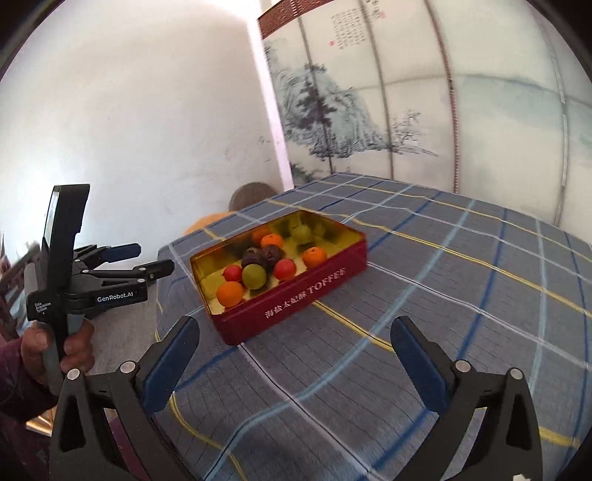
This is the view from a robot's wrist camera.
distance from camera to the spot at pixel (471, 305) (m) ... 0.21
depth to the spot at pixel (180, 109) (m) ... 1.29
farther target (the table at (463, 296), the spot at pixel (168, 184)) ... spot at pixel (168, 184)
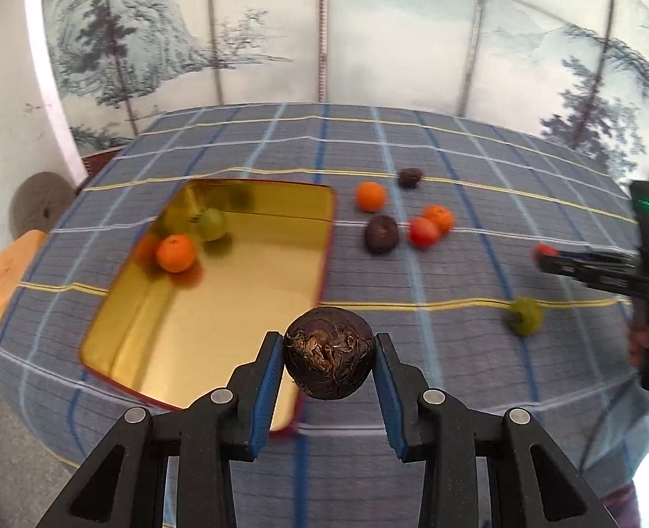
distance from camera to the spot at pixel (133, 57) (m) ... 0.85
depth to the gold tin at (248, 197) (m) ... 0.32
farther target (the green fruit at (523, 317), the spot at pixel (521, 155)) ... spot at pixel (521, 155)
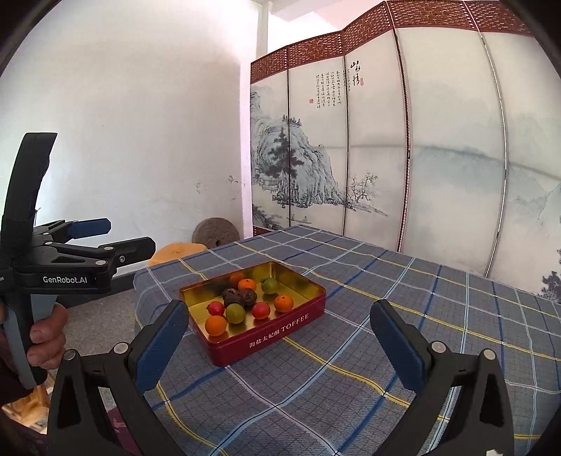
distance from camera to the open red tin at (281, 333) (m) ... 0.32
depth to the spot at pixel (252, 354) (m) ... 0.29
farther target (the spot at pixel (133, 121), the spot at pixel (184, 160)) ... spot at pixel (184, 160)
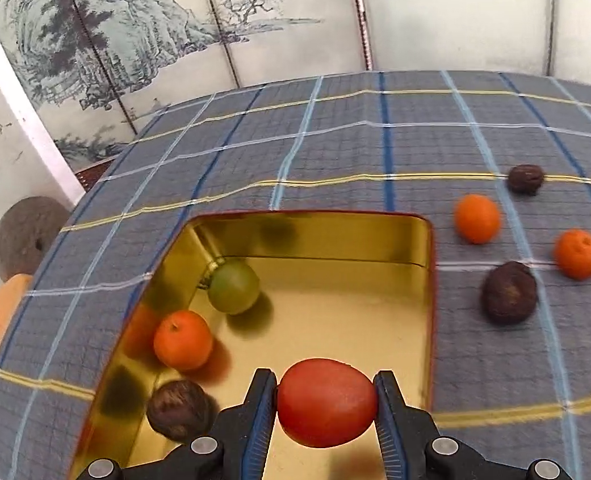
distance from camera to the smooth red-orange fruit at (327, 401) (m) ... 0.09
depth to the spot at pixel (470, 391) (m) ... 0.16
farther target (the spot at pixel (326, 106), the spot at pixel (191, 379)) ... spot at pixel (326, 106)
